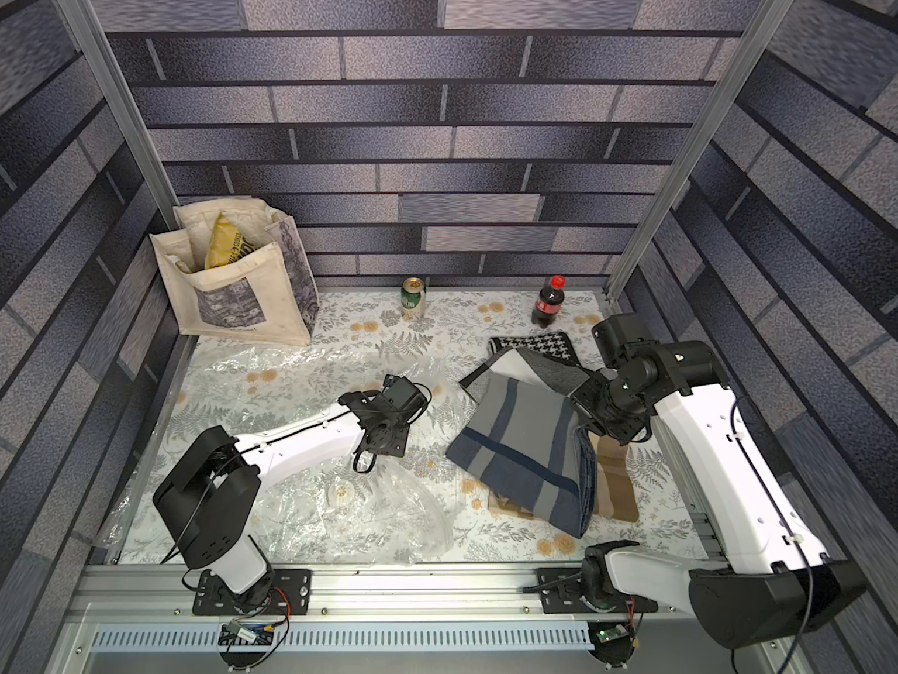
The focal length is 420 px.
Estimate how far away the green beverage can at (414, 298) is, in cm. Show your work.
Physical size ≈ 11.5 cm
Edge pixels: (412, 319), (415, 276)
Size in pixels = √((415 − 412)² + (319 − 276)²) = 43 px
Distance from the camera = focal length × physical size / size in pixels = 420 × 11.5 / 43 = 112.3 cm
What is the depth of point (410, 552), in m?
0.799
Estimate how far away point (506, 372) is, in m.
0.995
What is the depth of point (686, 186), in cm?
97.2
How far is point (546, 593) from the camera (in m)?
0.748
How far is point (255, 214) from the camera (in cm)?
107.1
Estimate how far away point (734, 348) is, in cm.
82.9
